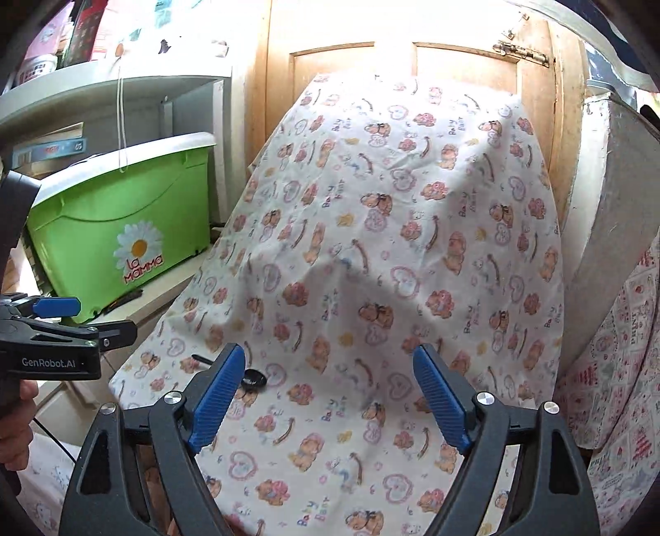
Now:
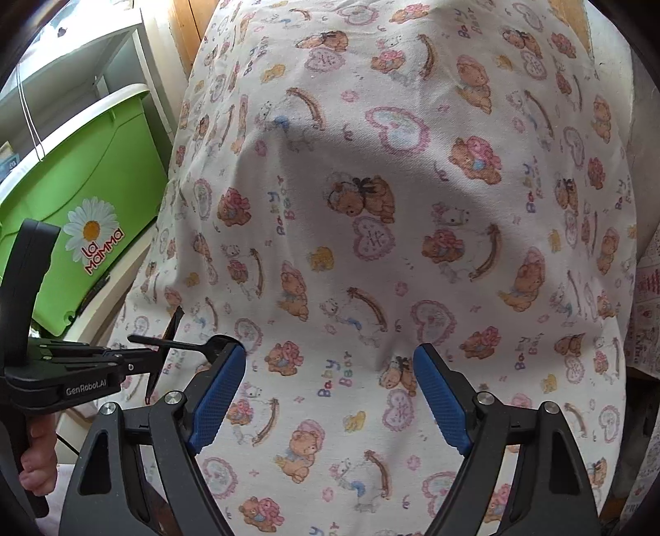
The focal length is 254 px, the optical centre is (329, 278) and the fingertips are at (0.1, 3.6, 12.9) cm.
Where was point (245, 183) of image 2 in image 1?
[310, 284]
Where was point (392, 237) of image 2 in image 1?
[387, 336]
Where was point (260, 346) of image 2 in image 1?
[284, 383]
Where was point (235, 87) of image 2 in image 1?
[311, 206]
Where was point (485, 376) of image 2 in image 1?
[428, 423]
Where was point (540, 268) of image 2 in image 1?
[466, 363]
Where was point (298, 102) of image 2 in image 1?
[357, 252]
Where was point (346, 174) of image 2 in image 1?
[372, 300]
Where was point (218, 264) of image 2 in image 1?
[267, 323]
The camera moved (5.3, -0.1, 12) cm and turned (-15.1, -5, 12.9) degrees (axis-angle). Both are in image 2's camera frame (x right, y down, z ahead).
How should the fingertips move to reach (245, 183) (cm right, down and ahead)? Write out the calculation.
Match in image 1: (310, 284)
Lens distortion: too large to triangulate
Depth ≈ 15.5 cm
Right of the camera ≈ -5.6 cm
Down from the camera ≈ -6.3 cm
Offset = (right, down, depth) - fingertips = (-5.6, -6.3, 15.5) - (0.1, 3.6, 12.9) = (-5.7, -9.9, 2.6) cm
Would the fingertips close on that exact spot? no
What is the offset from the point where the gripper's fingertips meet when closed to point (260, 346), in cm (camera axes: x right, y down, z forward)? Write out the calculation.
Match in image 1: (284, 383)
Lens distortion: small
Corrected for the turn = (284, 383) rotated by (15.1, 5, -12.9) degrees = (324, 315)
Parallax in x = 324 - 260 = 64 px
Pixels from centre = 324 - 329 = -5 px
Depth = (focal length * move right - pixels from centre * move ahead) / parallax = (254 * 5.3 - (-5) * 12) / 64 = (1346.2 - (-60)) / 64 = 1406.2 / 64 = 22.0 cm
Right of the camera ≈ -6.3 cm
Down from the camera ≈ 6.2 cm
Offset = (right, down, depth) - fingertips = (-6.3, 6.2, 22.0) - (0.1, 3.6, 12.9) = (-6.4, 2.6, 9.1) cm
Would the fingertips close on that exact spot? no
